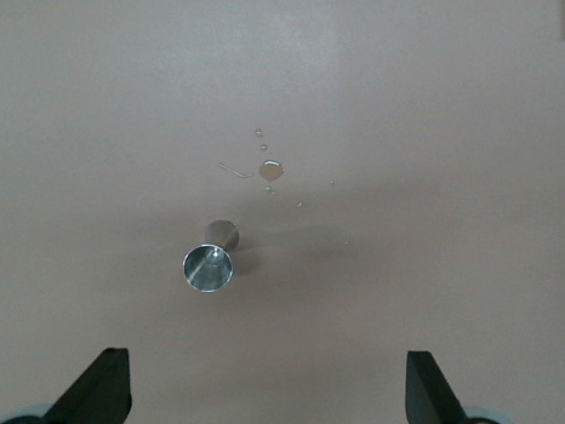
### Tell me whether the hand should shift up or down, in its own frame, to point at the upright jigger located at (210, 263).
Shift down.

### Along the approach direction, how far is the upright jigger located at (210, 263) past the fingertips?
Close to 30.0 cm.

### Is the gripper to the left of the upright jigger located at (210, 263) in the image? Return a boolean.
false

